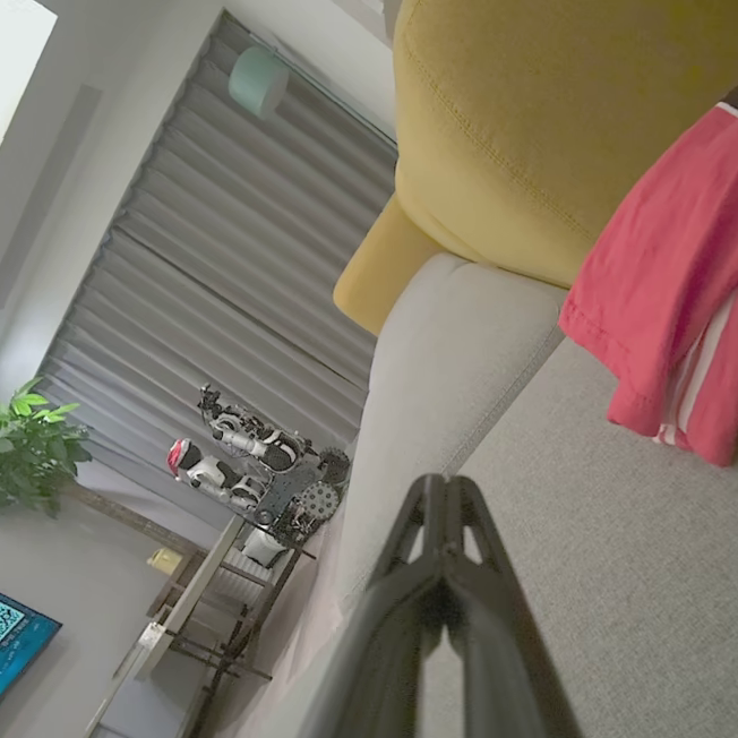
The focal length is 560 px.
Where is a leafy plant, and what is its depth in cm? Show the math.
Position in the image: (18, 453)
Endpoints: (3, 404), (35, 508)
Apparent size = √((35 - 3)² + (508 - 404)²) = 109 px
Real size ≈ 62.0 cm
Distance from the camera = focal length × real size / apparent size = 560 × 62.0 / 109 = 318.5 cm
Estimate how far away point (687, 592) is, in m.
0.215
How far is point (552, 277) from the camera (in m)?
0.837
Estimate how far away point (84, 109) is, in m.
3.040
